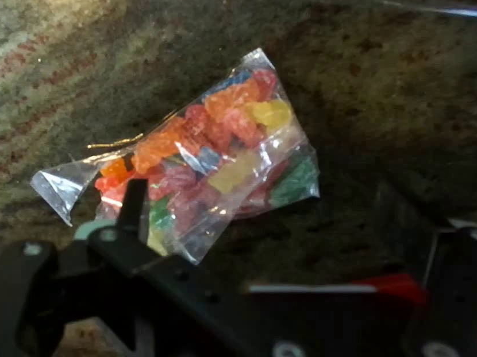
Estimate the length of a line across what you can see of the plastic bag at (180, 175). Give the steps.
Physical size ≈ 6.5 cm
Endpoints: (154, 129), (216, 239)
Size in the image = √((216 − 154)² + (239 − 129)²) = 126 px
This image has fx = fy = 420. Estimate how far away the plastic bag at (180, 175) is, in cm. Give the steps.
Depth = focal length × physical size / size in the image = 420 × 6.5 / 126 = 21.7 cm
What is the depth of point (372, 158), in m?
0.239
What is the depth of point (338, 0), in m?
0.221
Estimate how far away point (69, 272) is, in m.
0.110
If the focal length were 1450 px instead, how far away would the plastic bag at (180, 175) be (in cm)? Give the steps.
Depth = focal length × physical size / size in the image = 1450 × 6.5 / 126 = 74.8 cm
